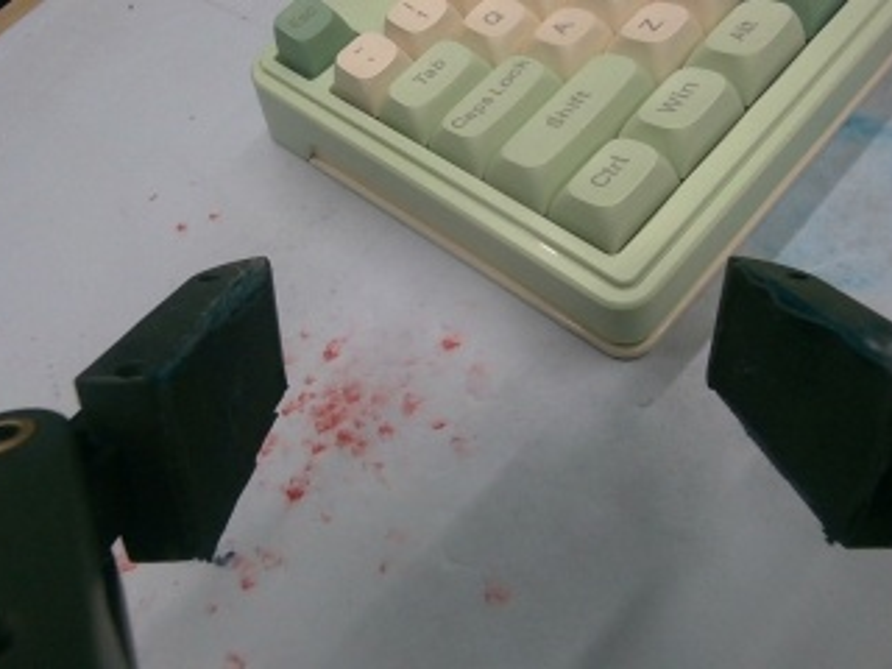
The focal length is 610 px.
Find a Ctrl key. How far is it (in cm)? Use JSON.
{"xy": [623, 185], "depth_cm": 12.0}
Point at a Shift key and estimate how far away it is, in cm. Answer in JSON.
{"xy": [575, 124], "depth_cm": 13.0}
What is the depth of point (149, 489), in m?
0.073
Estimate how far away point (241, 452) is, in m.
0.089
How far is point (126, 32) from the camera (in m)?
0.280
